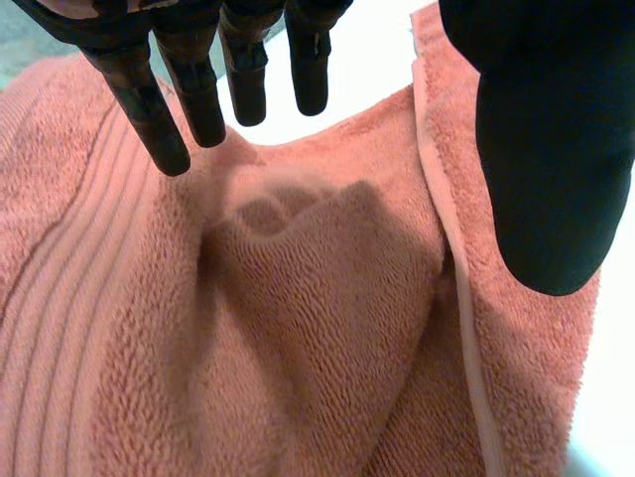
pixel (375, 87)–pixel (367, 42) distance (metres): 0.118
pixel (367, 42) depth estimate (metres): 0.441
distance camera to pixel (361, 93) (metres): 0.366
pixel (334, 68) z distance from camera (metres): 0.439
